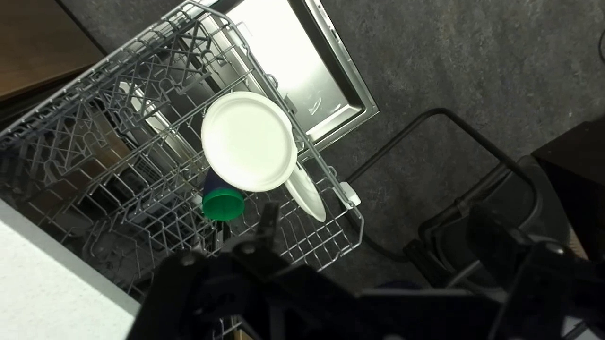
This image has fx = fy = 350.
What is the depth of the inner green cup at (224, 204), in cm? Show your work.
Physical size: about 7.7 cm
Opposite edges: (202, 204), (244, 204)
Size in the image = 244 - 202 = 42 px
Depth = focal length * physical size / size in the image = 350 * 7.7 / 42 = 64.2 cm
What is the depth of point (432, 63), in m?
1.35
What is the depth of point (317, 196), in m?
0.74
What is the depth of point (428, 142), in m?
1.48
